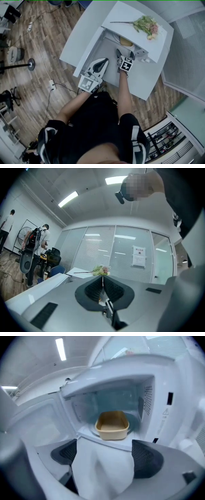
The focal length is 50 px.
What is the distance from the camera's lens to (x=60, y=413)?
0.197 metres

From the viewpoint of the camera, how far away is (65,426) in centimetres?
22.3

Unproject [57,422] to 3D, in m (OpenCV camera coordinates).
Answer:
(-0.205, 0.022, 0.196)

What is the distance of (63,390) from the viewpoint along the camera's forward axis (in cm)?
16.4

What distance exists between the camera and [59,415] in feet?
0.645

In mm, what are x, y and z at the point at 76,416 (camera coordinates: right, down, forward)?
(-139, -8, 257)

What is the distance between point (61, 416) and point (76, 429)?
0.336 ft

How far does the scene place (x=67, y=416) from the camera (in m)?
0.220

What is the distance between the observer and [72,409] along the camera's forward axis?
236mm

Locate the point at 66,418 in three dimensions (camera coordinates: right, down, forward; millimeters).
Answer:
(-173, 4, 218)

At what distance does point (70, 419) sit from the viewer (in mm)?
230

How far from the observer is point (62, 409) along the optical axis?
199mm

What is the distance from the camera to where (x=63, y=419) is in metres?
0.211
